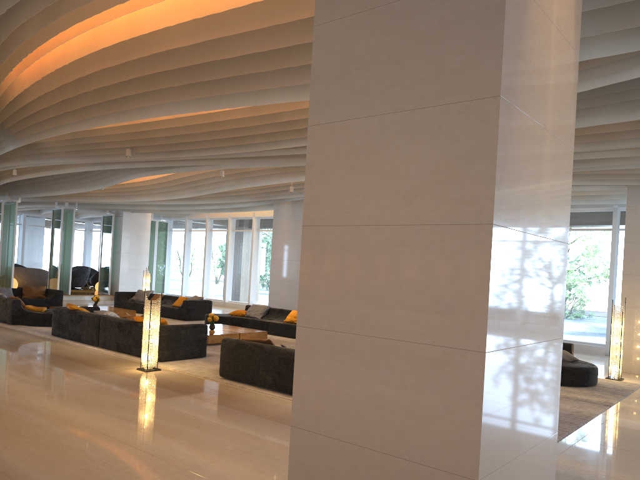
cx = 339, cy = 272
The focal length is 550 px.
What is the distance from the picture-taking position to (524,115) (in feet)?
9.69

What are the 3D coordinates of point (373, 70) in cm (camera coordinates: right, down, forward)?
(20, -115, 317)

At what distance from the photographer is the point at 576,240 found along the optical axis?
1378 cm

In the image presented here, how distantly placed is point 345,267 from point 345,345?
451 mm

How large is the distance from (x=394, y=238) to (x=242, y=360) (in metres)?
4.94

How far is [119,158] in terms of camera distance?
415 inches

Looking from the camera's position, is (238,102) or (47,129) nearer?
(238,102)

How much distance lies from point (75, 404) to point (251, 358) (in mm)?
2203

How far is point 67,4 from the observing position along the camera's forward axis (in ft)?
16.8

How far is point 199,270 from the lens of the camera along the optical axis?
23.0 m

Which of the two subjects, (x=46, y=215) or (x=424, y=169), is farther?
(x=46, y=215)

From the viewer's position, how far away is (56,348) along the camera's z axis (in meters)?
9.64

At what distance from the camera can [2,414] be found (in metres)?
5.52

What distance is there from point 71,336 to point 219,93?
639cm

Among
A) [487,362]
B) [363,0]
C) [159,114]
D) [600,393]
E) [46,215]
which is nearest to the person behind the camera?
[487,362]

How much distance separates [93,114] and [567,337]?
11.6 metres

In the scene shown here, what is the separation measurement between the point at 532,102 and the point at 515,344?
4.33 ft

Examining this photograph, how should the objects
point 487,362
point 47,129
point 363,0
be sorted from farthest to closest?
point 47,129 → point 363,0 → point 487,362

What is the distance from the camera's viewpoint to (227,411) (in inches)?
240

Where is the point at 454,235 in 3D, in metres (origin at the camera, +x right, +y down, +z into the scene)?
(0.59, -0.18, 2.81)

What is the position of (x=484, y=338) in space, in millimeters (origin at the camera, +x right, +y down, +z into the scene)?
(705, 323, 2698)

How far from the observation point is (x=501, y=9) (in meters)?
2.70

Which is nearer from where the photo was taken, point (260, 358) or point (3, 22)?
point (3, 22)
